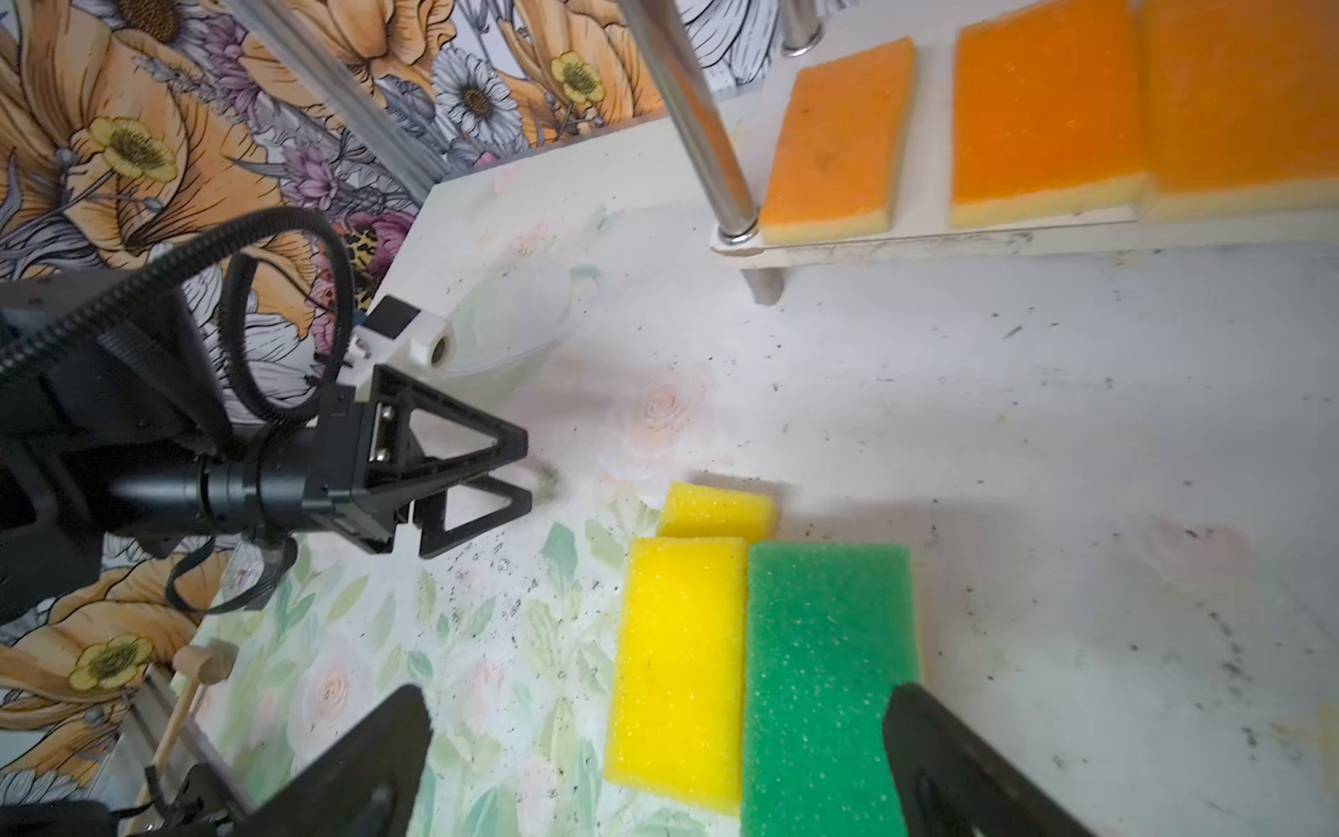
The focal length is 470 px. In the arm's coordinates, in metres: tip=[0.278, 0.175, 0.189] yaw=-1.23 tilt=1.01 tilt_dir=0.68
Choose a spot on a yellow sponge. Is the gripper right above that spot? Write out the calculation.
Yellow sponge: pixel (681, 651)
Going straight down, the gripper lands at: (797, 699)
Gap right in the picture ≈ -0.061 m
Gap up in the picture ≈ 0.020 m
Picture right, in the arm's axes = (cos(yaw), sin(yaw)) = (cos(-1.23), sin(-1.23)) = (0.334, -0.942)
Picture up, in the arm's axes = (-sin(yaw), cos(yaw)) = (0.942, 0.334)
Move = gap right × picture right + gap up × picture up = -0.061 × (0.334, -0.942) + 0.020 × (0.942, 0.334) = (-0.002, 0.064) m
Target = tip + move = (0.278, 0.175) + (-0.002, 0.064) = (0.276, 0.239) m
Distance to move = √((-0.002)² + 0.064²) = 0.064 m
Lined up (within 0.02 m)? 0.064 ≥ 0.02, so no
